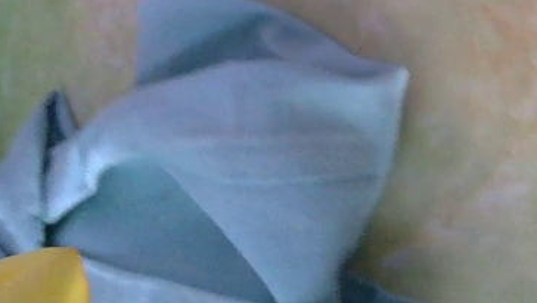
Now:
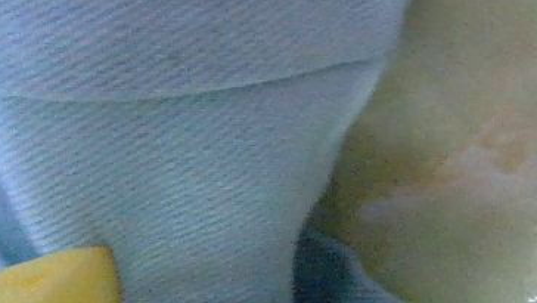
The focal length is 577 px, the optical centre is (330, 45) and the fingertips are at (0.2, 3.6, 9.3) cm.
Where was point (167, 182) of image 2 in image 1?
[298, 217]
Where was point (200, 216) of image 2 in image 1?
[311, 234]
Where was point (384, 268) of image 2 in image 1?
[395, 289]
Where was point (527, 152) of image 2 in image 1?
[453, 218]
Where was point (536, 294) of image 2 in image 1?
[466, 289]
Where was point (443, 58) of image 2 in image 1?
[414, 176]
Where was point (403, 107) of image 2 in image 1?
[398, 203]
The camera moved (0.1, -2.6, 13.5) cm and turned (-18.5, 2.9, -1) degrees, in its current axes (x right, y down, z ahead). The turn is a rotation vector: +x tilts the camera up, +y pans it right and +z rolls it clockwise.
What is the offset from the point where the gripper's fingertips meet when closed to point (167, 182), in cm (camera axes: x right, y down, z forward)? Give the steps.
Same point in image 1: (298, 217)
Lens distortion: small
With the camera's turn undone = (298, 217) rotated by (18.5, -2.9, 1) degrees = (269, 25)
Shift in y = 25 - 182 = -157 px
Pixels from centre = 25 - 45 = -20 px
Depth = (focal length × move down - pixels from centre × move ahead) / shift = (577 × (-2.6) - (-20) × 13.5) / (-157) = (-1500.2 - (-270)) / (-157) = -1230.2 / (-157) = 7.8 cm
Right of the camera = (x - centre x) × depth / focal length = (167 - 330) × 7.8 / 577 = -2.2 cm
Down from the camera = (y - centre y) × depth / focal length = (182 - 45) × 7.8 / 577 = 1.9 cm
Offset = (right, down, depth) - fingertips = (-2.2, 1.9, 7.8) - (0.2, 3.6, 9.3) = (-2.4, -1.7, -1.5) cm
Would closing now pinch that exact spot? no
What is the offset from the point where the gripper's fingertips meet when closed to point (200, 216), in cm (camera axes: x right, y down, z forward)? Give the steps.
Same point in image 1: (311, 234)
Lens distortion: small
With the camera's turn undone = (311, 234) rotated by (18.5, -2.9, 1) degrees = (282, 41)
Shift in y = 41 - 216 = -175 px
Pixels from centre = 41 - 45 = -4 px
Depth = (focal length × move down - pixels from centre × move ahead) / shift = (577 × (-2.6) - (-4) × 13.5) / (-175) = (-1500.2 - (-54)) / (-175) = -1446.2 / (-175) = 8.3 cm
Right of the camera = (x - centre x) × depth / focal length = (200 - 330) × 8.3 / 577 = -1.9 cm
Down from the camera = (y - centre y) × depth / focal length = (216 - 45) × 8.3 / 577 = 2.5 cm
Offset = (right, down, depth) - fingertips = (-1.9, 2.5, 8.3) - (0.2, 3.6, 9.3) = (-2.1, -1.1, -1.0) cm
Would closing now pinch that exact spot? maybe
